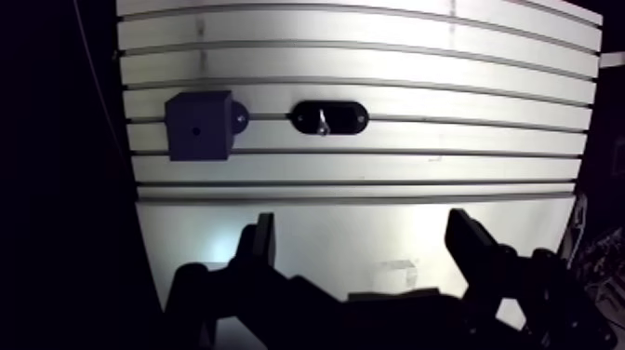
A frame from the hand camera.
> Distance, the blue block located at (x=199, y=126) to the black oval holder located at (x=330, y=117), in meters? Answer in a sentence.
The actual distance between the blue block located at (x=199, y=126) and the black oval holder located at (x=330, y=117) is close to 0.173 m.
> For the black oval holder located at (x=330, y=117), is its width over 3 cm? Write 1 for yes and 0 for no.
1
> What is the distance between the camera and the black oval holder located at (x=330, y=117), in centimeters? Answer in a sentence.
The black oval holder located at (x=330, y=117) lies at roughly 47.3 cm from the camera.
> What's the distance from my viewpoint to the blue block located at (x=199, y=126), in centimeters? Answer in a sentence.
From the lens, the blue block located at (x=199, y=126) is about 41.4 cm away.
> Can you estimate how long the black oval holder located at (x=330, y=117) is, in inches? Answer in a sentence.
Physically, the black oval holder located at (x=330, y=117) is about 4.3 in in length.
